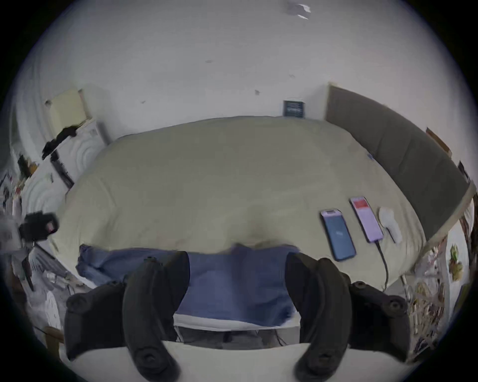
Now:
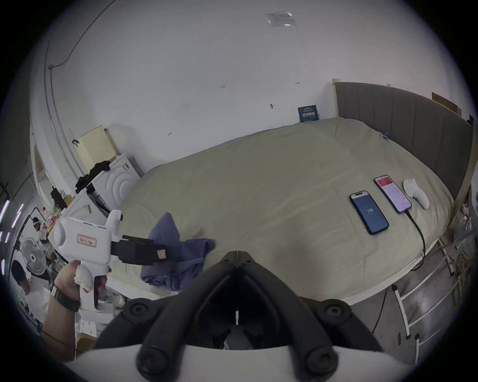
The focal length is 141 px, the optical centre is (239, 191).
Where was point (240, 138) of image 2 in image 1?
[216, 119]
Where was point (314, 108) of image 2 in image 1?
[301, 105]
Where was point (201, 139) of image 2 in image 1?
[175, 113]
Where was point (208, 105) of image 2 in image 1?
[190, 78]
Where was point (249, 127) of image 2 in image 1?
[229, 110]
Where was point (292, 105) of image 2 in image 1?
[279, 97]
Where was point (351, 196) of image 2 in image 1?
[322, 213]
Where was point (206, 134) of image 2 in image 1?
[181, 109]
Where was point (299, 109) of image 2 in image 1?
[285, 102]
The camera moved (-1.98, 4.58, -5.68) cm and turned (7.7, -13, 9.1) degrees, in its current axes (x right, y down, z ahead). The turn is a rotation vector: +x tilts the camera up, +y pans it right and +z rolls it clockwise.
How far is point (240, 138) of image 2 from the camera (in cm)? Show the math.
Match in image 1: (216, 119)
Lens distortion: too large to triangulate
Estimated depth ≈ 111.0 cm
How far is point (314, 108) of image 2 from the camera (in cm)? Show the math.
Match in image 1: (301, 105)
Lens distortion: too large to triangulate
Estimated depth ≈ 98.1 cm
